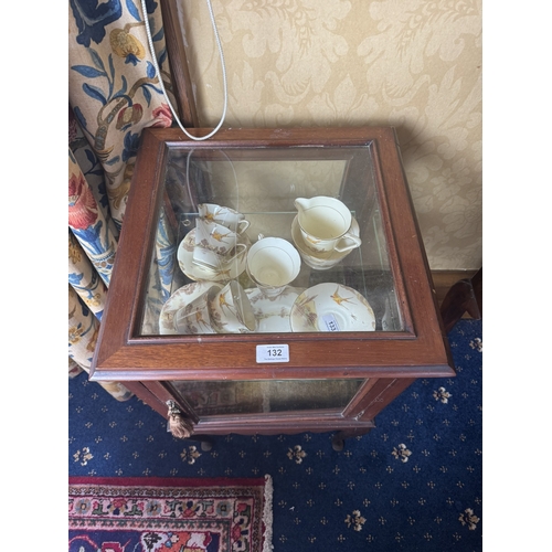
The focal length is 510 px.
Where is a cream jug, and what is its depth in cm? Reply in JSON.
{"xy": [326, 224], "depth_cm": 90.4}
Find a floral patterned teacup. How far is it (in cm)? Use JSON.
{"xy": [223, 216], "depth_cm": 89.6}
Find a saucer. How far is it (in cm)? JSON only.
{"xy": [331, 310], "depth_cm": 77.7}
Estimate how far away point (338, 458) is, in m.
1.210
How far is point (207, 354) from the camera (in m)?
0.683
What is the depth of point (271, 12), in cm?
79.8
